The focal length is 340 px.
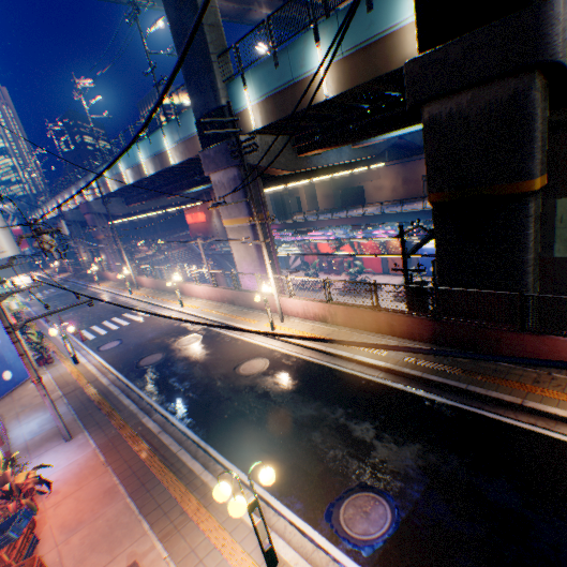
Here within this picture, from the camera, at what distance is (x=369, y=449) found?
27.4 feet

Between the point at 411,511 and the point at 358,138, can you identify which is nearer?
the point at 411,511

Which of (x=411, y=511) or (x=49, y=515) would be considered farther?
(x=49, y=515)

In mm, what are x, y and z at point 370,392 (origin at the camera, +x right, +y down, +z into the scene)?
(2776, 3490, 10542)

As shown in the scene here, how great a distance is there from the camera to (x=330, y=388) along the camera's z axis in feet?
37.0

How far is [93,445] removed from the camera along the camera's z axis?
11.0 m

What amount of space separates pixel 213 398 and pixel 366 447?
6.10 metres

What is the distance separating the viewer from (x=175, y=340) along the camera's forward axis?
19.0 m

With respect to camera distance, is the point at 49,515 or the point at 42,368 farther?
the point at 42,368

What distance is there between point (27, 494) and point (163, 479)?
362cm

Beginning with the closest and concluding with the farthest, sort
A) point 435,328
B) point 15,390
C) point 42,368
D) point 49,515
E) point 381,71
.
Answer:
1. point 49,515
2. point 435,328
3. point 381,71
4. point 15,390
5. point 42,368

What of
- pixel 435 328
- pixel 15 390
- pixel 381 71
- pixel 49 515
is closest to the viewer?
pixel 49 515

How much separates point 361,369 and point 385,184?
177ft

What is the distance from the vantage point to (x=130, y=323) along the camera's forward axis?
2411cm

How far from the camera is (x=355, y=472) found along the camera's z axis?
780cm

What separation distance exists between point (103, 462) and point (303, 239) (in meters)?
28.5

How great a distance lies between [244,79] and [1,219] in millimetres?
12898

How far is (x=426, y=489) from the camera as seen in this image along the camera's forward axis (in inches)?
273

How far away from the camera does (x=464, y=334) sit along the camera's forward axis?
35.9 ft

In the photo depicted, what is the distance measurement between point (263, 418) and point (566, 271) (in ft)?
58.1

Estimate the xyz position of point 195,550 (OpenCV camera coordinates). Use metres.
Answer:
(-1.76, 5.39, 6.70)

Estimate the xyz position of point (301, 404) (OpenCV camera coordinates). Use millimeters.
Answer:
(610, 3923, 10802)

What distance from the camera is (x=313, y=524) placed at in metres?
6.81
